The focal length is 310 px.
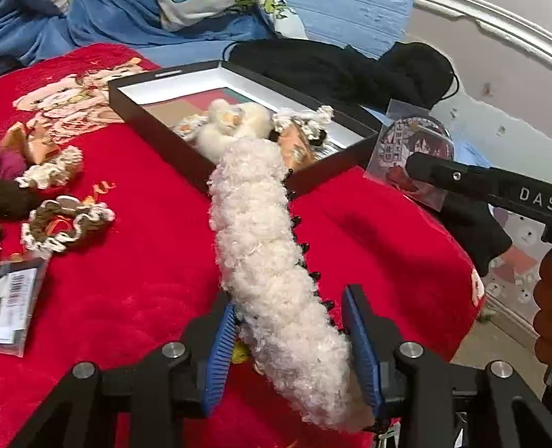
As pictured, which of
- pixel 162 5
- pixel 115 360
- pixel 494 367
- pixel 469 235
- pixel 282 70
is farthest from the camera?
pixel 162 5

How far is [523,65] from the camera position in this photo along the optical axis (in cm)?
53.3

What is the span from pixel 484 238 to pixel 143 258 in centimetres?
37.2

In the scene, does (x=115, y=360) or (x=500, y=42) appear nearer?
(x=115, y=360)

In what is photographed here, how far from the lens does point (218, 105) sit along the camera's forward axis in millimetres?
268

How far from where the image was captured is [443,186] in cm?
17.3

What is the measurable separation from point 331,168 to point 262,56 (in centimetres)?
37.3

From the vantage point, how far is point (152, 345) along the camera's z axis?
0.17 meters

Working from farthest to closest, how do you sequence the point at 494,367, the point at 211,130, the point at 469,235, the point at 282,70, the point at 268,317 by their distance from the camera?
the point at 282,70 > the point at 469,235 > the point at 211,130 > the point at 268,317 > the point at 494,367

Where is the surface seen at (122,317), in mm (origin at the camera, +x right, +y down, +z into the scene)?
(-96, 59, 172)

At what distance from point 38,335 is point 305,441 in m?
0.17

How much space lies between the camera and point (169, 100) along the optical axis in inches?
16.01

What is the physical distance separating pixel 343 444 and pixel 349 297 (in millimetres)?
100

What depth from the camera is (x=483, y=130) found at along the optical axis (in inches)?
27.01

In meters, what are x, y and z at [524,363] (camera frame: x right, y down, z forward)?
(0.844, 0.502, 0.738)

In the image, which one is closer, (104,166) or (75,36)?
(104,166)

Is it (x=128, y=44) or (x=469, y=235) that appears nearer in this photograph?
(x=469, y=235)

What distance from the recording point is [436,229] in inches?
11.93

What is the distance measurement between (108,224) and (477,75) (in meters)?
0.89

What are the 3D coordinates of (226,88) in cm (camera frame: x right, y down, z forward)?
(-8.3, -22.2, 47.3)

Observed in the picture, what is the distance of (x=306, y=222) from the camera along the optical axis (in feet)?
0.91

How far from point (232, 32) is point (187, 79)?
23.34 inches

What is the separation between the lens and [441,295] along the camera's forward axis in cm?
24.1
